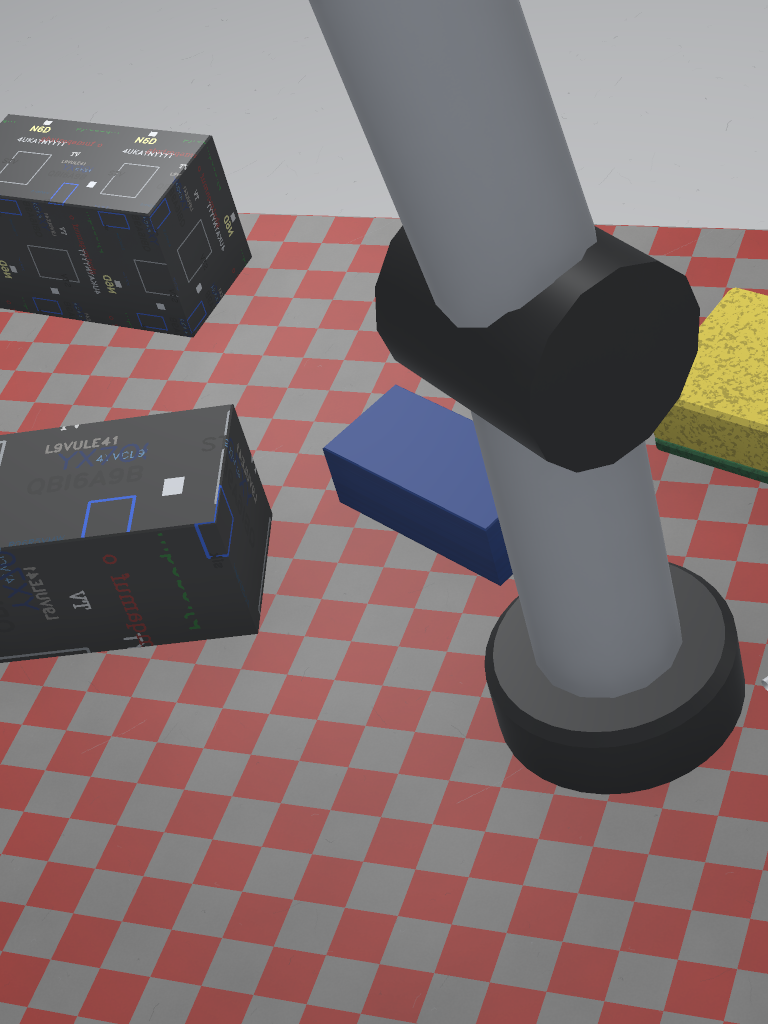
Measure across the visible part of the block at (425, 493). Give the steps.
Real size: about 5.6 cm
Opposite edges: (404, 535), (466, 418)
Size in pixels = sqrt((466 - 404)^2 + (535 - 418)^2) = 132 px
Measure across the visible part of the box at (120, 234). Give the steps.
Real size: about 9.5 cm
Opposite edges: (111, 324), (132, 127)
Size in pixels = sqrt((132 - 111)^2 + (324 - 127)^2) = 198 px
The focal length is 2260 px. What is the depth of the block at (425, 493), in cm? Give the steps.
Distance = focal length * real size / size in pixels = 2260 * 5.6 / 132 = 95.9 cm
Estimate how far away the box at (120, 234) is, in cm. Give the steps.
Distance = focal length * real size / size in pixels = 2260 * 9.5 / 198 = 108.4 cm
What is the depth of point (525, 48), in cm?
64.1
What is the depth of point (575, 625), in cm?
79.4
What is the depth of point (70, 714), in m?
0.921
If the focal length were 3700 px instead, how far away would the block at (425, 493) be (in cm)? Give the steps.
Distance = focal length * real size / size in pixels = 3700 * 5.6 / 132 = 157.0 cm
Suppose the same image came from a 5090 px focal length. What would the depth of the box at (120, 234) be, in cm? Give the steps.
Distance = focal length * real size / size in pixels = 5090 * 9.5 / 198 = 244.2 cm
